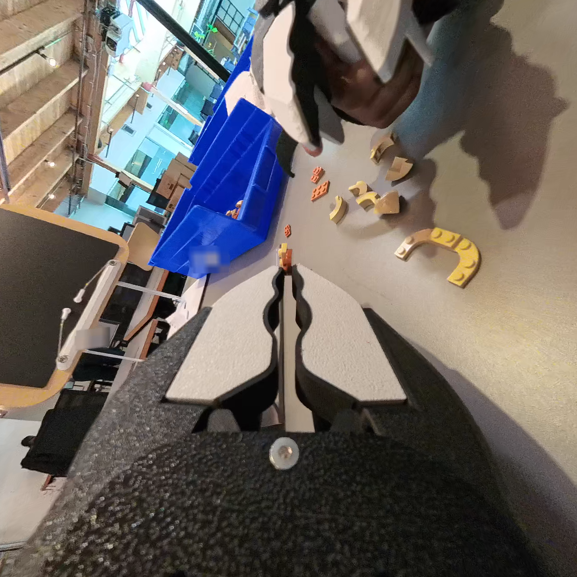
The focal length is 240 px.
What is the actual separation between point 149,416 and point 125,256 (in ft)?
1.853

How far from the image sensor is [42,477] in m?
4.416

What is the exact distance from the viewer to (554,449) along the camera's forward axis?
3.29 inches

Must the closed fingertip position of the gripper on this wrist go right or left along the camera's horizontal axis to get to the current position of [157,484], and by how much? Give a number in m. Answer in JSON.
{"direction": "left", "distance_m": 0.023}

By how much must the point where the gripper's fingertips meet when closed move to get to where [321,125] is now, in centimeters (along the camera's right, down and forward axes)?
(2.1, -8.6, 0.1)

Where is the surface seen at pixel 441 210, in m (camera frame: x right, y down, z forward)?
(0.095, -0.049, 0.151)

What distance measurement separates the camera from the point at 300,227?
0.924 feet

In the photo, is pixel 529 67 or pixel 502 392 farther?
pixel 529 67

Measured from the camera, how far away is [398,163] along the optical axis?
186 mm

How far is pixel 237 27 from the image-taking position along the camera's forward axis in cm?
493.8

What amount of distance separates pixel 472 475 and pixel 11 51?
19.059ft

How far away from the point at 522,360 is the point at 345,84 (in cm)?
18.7

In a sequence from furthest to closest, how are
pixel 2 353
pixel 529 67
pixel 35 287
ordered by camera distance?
pixel 35 287
pixel 2 353
pixel 529 67

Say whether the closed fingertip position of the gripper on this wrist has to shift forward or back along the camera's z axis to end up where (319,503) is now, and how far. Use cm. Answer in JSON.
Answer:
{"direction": "back", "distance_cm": 10.0}

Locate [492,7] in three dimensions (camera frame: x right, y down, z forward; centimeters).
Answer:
(15.3, -21.2, 18.2)

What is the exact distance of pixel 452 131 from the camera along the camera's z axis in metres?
0.167

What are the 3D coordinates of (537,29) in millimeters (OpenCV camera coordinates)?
(151, -158, 147)

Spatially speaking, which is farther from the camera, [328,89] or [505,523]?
[328,89]

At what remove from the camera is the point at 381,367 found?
0.235 feet

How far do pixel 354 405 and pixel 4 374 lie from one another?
567 mm

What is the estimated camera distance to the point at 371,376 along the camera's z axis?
6.9 cm

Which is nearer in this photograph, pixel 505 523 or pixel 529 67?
pixel 505 523

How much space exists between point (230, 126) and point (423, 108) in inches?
12.49

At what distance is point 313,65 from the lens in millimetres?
141

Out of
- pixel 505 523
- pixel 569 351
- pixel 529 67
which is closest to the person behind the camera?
pixel 505 523

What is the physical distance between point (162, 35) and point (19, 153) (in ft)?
11.878

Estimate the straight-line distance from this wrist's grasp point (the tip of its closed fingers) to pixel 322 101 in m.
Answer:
0.108
